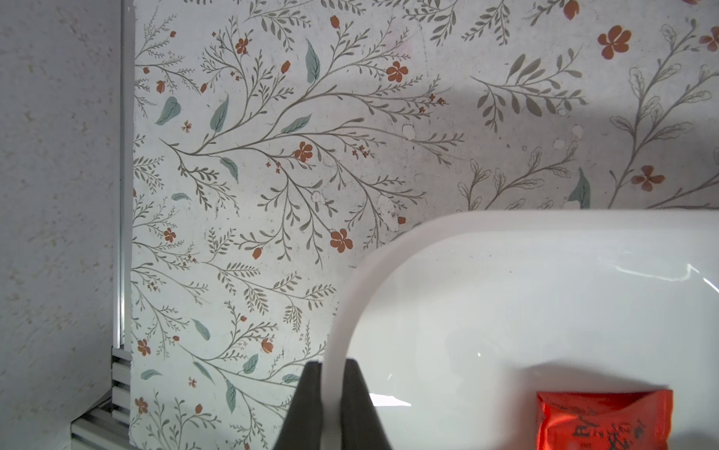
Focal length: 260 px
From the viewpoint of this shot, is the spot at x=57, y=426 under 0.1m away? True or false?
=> false
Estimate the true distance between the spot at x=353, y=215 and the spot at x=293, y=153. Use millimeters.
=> Just about 73mm.
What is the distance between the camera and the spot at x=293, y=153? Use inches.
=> Around 8.8in.
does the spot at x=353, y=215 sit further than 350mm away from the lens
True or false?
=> false
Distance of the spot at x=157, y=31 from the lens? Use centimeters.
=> I'd say 24.9cm.
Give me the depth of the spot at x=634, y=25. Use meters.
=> The depth is 0.171m.
